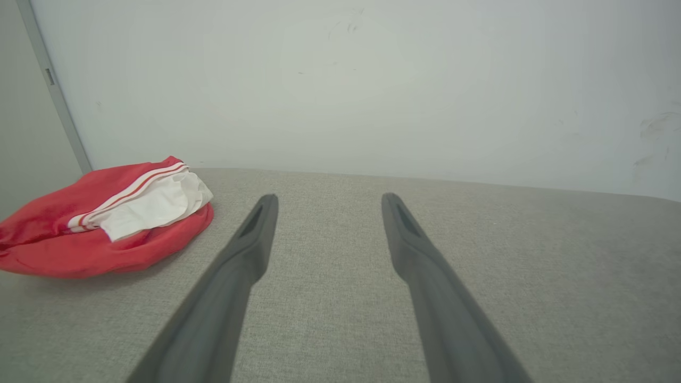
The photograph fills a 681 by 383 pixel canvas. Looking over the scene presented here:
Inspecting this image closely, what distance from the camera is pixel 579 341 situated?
209 mm

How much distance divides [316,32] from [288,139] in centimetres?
24.4

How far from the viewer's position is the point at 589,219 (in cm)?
37.2

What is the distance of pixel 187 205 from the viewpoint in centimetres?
30.5

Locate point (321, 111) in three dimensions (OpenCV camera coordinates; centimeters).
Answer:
(-3.9, -17.0, 60.4)

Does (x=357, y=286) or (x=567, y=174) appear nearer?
(x=357, y=286)

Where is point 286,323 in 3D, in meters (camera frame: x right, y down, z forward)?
(-0.043, 0.117, 0.219)

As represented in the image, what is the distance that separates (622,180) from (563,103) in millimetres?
298

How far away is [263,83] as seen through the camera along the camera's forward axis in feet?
1.92

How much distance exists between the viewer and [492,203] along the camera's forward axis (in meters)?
0.40

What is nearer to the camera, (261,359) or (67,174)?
(261,359)

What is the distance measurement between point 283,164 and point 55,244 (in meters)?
0.47

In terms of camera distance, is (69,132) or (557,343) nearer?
(557,343)

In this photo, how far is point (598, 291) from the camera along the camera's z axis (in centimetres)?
25.2

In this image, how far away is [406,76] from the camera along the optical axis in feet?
1.83

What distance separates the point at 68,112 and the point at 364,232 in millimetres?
838

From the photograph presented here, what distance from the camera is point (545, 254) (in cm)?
29.9

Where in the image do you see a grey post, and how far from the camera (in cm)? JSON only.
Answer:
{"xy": [52, 90], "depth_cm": 59.4}

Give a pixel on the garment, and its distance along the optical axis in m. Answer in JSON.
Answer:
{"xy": [106, 218], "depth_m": 0.262}
